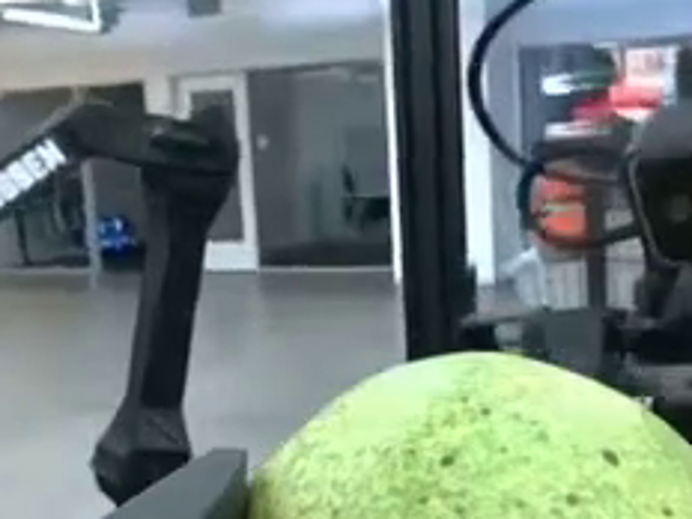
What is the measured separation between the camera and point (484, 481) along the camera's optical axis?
87 mm

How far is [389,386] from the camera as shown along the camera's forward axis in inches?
4.00

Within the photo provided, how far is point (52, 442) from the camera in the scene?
12.633 feet

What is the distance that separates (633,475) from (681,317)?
226 millimetres

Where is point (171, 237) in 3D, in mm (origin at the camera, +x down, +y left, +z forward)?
(-16, 132, 747)

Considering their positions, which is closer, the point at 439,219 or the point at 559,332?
the point at 559,332

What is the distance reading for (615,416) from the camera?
0.318 ft

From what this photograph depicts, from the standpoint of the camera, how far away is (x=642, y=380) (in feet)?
0.999

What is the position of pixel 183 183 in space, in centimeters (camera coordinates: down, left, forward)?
(-5.7, 12.2, 74.4)

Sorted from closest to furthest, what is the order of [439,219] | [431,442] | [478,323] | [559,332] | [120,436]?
[431,442] → [559,332] → [478,323] → [439,219] → [120,436]

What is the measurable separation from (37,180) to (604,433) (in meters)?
0.642

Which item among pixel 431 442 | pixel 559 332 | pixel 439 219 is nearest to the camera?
pixel 431 442

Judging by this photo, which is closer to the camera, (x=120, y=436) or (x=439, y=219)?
(x=439, y=219)

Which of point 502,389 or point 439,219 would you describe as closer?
point 502,389

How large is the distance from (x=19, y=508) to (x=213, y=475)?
3.349m

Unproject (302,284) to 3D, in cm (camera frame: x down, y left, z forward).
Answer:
(14.4, 22.8, 528.6)

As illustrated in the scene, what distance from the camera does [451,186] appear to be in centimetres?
61.3

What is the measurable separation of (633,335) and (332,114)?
194.69 inches

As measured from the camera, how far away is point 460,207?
0.616 metres

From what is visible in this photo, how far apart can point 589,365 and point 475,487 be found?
0.212 metres

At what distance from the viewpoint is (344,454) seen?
9.5 centimetres

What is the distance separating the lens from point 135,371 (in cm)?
75.6
